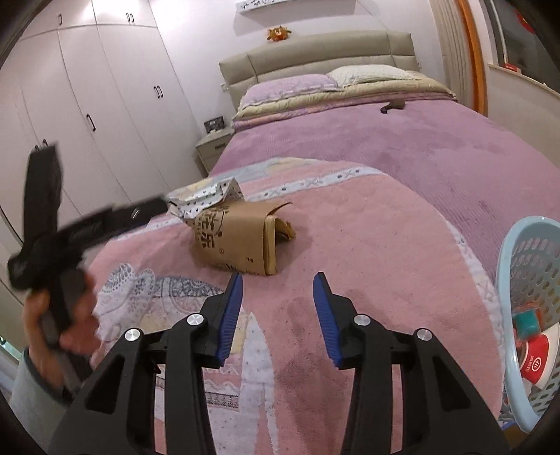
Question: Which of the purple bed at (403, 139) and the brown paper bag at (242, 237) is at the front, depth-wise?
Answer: brown paper bag

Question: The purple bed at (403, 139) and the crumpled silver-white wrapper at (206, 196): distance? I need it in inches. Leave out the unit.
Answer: 31.0

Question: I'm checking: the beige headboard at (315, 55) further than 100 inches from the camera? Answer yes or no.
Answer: no

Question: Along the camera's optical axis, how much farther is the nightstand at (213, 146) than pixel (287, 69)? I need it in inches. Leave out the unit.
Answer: 14.5

